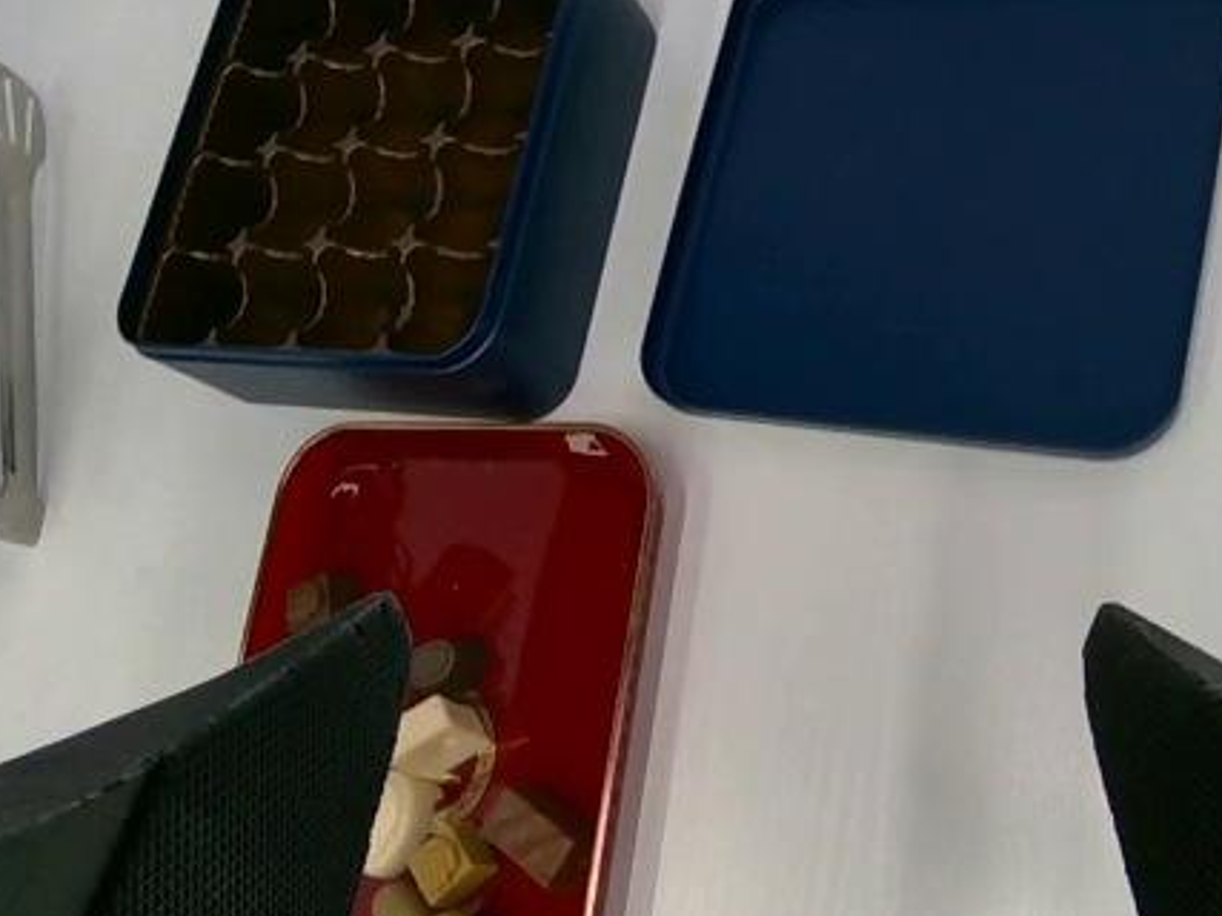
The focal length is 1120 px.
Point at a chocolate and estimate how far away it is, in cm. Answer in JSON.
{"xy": [430, 871], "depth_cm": 36.9}
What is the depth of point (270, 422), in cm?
47.6
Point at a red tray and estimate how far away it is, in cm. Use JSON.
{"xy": [611, 757], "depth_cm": 35.9}
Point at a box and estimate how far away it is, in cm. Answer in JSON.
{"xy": [573, 184], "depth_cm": 40.6}
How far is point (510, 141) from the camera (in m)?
0.41
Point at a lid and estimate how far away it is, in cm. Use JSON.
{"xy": [945, 184], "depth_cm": 38.6}
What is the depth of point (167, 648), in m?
0.46
